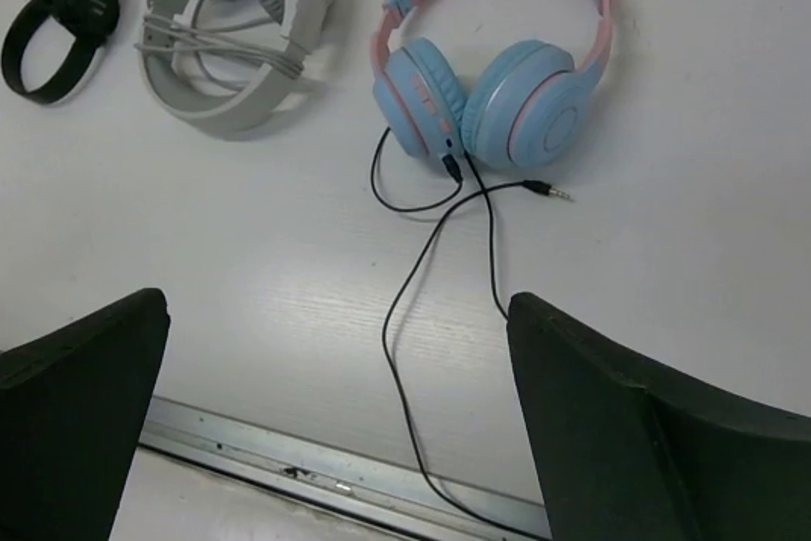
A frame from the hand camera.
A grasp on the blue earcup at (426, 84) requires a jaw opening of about 0.056 meters.
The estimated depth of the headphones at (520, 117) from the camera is 0.374 meters.
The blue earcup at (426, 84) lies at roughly 0.399 meters from the camera.
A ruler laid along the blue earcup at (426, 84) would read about 0.082 meters.
